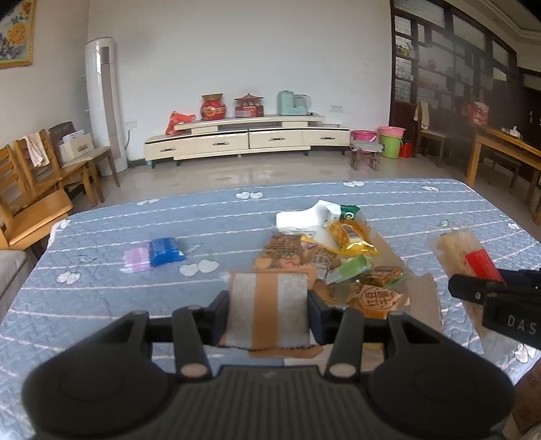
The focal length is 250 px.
From where the picture was taken, the pink packet at pixel (x=137, y=259) is about 369 mm away.
Measured from the camera, the closer of the blue quilted table at pixel (x=101, y=305) and the white TV cabinet at pixel (x=247, y=135) is the blue quilted table.
Comparing the blue packet at pixel (x=166, y=250) with the spot at pixel (x=293, y=215), the object at greater depth is the spot at pixel (x=293, y=215).
For the spot at pixel (x=95, y=153) versus the spot at pixel (x=250, y=266), closer to the camera is the spot at pixel (x=250, y=266).
Measured point to point, the blue quilted table at pixel (x=101, y=305) and the white TV cabinet at pixel (x=247, y=135) are 2317 mm apart.
The estimated depth of the spot at pixel (x=134, y=92) from the camera is 2063 mm.
Of the pair the spot at pixel (x=361, y=232) and the spot at pixel (x=326, y=97), the one farther out is the spot at pixel (x=326, y=97).
The distance between the lens and the spot at pixel (x=406, y=69) is 2297 mm.
